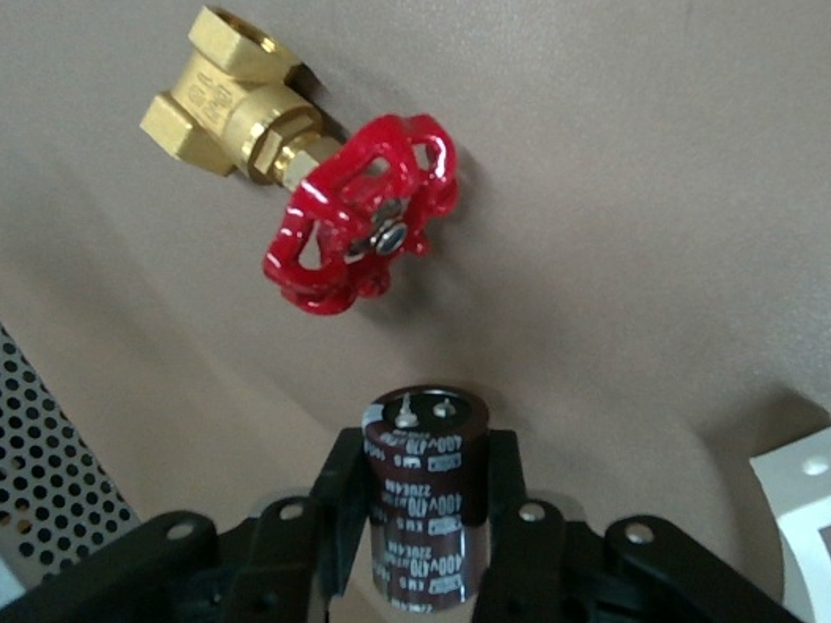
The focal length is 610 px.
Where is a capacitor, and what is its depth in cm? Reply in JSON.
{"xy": [425, 430], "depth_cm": 13.8}
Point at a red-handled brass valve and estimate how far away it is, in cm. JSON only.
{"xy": [362, 201], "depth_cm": 12.0}
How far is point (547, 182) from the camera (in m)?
0.157
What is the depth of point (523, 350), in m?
0.167
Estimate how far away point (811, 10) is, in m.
0.140
